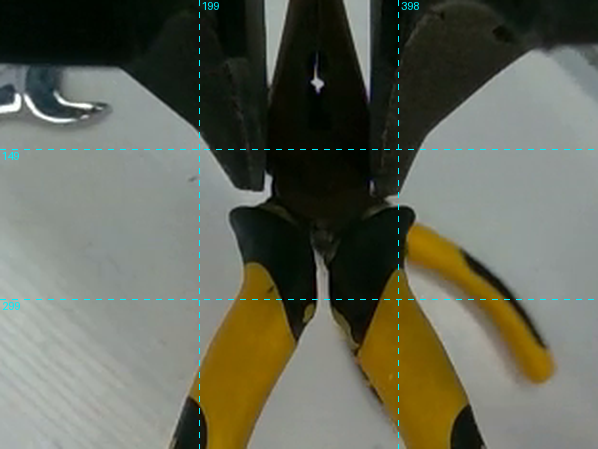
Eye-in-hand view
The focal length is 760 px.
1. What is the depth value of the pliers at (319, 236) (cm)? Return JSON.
{"answer_cm": 13.3}
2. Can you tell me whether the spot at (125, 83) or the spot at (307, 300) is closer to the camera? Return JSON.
{"answer": "spot at (307, 300)"}
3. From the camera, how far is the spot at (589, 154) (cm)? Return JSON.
{"answer_cm": 30.2}
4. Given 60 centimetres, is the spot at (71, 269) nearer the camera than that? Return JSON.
{"answer": true}
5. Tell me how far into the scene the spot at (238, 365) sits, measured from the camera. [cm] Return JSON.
{"answer_cm": 12.1}
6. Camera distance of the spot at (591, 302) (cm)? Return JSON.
{"answer_cm": 29.3}
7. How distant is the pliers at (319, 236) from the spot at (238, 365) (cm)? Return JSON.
{"answer_cm": 2.7}
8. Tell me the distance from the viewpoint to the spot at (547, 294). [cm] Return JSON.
{"answer_cm": 29.1}
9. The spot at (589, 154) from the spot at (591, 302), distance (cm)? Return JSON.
{"answer_cm": 5.9}
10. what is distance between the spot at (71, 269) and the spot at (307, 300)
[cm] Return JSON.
{"answer_cm": 16.0}
